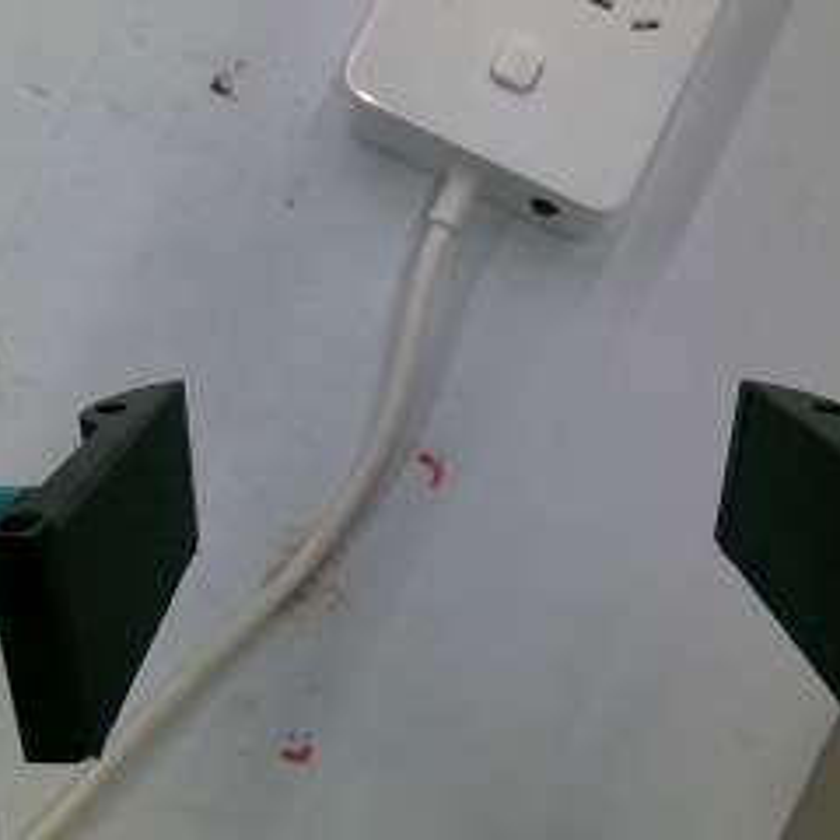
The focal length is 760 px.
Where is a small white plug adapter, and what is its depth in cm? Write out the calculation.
Pixel: (523, 89)
Edges: (355, 119), (663, 119)
Size in pixels = 663 − 355 = 308 px
Actual size ≈ 8.6 cm
Distance = focal length × actual size ÷ size in pixels = 760 × 8.6 ÷ 308 = 21.2 cm
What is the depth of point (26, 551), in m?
0.071
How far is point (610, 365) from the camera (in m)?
0.234
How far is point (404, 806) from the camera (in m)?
0.231
